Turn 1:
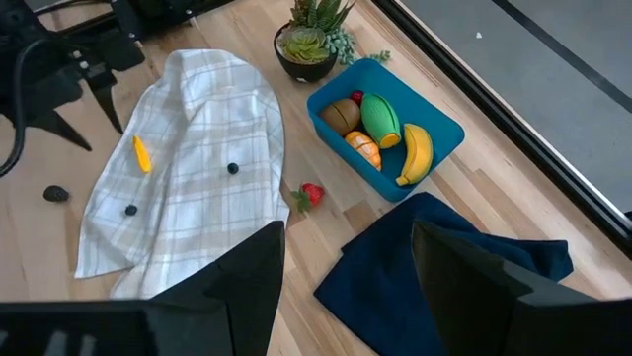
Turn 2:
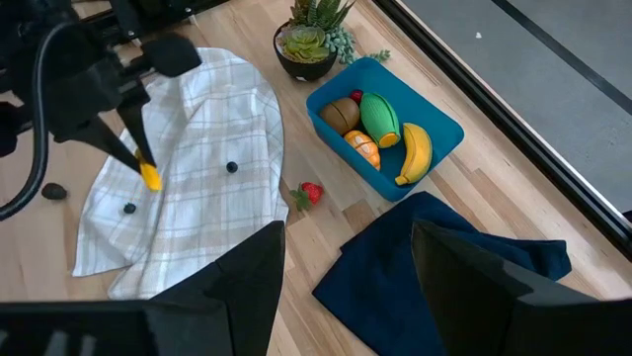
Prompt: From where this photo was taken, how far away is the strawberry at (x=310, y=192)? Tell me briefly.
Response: Estimated at 42.1cm.

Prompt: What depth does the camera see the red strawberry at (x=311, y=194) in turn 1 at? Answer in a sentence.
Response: It's 42.1cm away.

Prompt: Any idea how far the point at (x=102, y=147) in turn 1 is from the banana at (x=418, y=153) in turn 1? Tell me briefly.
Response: Around 47.4cm, point to point.

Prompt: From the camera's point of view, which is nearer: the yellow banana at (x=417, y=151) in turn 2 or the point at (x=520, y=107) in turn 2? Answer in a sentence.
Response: It looks like the yellow banana at (x=417, y=151) in turn 2 is nearer.

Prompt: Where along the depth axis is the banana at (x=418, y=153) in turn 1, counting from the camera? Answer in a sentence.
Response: It's roughly 43.6cm from the lens.

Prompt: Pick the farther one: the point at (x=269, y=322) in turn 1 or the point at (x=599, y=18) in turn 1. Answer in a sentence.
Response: The point at (x=599, y=18) in turn 1 is deeper.

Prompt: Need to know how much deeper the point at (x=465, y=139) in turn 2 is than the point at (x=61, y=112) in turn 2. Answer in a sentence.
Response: The point at (x=465, y=139) in turn 2 is 27.1cm farther back.

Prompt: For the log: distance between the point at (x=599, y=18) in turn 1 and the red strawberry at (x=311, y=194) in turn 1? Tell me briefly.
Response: Just about 223.5cm.

